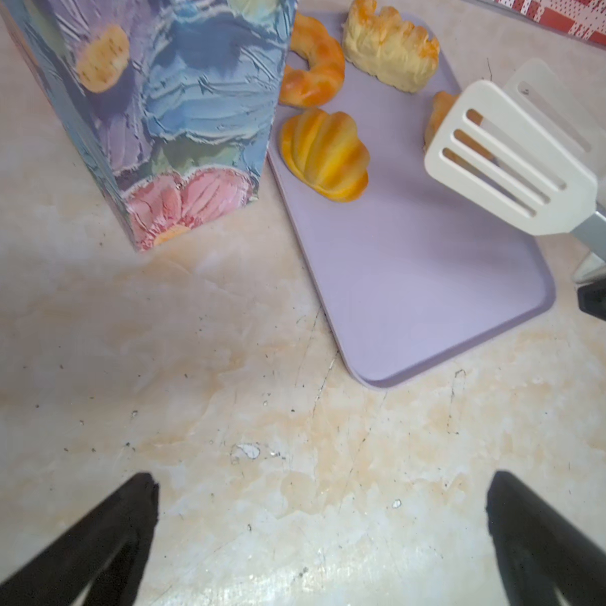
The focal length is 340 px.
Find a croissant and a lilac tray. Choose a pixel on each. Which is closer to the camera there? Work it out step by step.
Croissant: pixel (325, 156), depth ≈ 29.6 cm
Lilac tray: pixel (426, 276), depth ≈ 33.9 cm
Compare the depths: 29.6 < 33.9
Closer: croissant
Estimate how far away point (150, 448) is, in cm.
23.4
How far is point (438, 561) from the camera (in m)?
0.271
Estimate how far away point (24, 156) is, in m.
0.259
